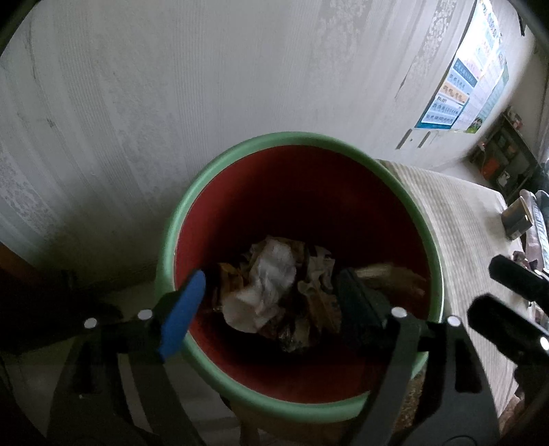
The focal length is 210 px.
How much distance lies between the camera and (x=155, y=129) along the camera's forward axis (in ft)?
0.732

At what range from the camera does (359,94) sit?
31.9 cm

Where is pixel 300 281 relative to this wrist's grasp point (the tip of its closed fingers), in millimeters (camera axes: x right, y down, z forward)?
(36, 54, 144)

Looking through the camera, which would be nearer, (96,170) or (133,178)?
(96,170)

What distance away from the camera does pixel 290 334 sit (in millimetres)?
265

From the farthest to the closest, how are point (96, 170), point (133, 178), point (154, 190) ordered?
point (154, 190) → point (133, 178) → point (96, 170)

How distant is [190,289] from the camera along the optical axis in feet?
0.308

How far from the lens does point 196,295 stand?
0.100 meters

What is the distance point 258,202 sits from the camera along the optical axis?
25.8 centimetres

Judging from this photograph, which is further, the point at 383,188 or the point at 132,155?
the point at 132,155

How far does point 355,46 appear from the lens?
0.731ft

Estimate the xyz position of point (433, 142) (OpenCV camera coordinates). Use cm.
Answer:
(68.6, -31.3, 67.0)

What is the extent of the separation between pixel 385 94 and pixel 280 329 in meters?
0.471

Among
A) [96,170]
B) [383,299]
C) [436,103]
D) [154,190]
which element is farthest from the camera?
[436,103]

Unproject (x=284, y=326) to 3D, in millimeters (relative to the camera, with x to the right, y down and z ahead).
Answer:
(16, 155, 267)

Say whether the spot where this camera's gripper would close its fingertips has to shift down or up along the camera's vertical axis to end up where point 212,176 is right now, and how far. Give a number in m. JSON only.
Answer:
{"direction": "up", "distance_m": 0.069}

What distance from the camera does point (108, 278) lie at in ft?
1.449

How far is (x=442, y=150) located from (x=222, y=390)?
4.144 ft

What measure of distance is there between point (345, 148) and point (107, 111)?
27.3cm

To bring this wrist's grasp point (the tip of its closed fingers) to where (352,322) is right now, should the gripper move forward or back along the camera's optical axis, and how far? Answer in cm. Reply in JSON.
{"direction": "back", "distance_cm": 5.2}

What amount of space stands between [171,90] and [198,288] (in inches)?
8.51

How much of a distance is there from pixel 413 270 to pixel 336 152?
14.9 cm

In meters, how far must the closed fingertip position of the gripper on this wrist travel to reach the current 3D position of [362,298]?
0.064

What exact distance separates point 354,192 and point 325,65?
7.56 inches

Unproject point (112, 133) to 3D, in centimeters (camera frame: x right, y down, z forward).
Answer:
(-19.9, -10.1, 18.9)

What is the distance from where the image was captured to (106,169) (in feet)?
0.730

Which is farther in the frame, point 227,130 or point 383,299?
point 227,130
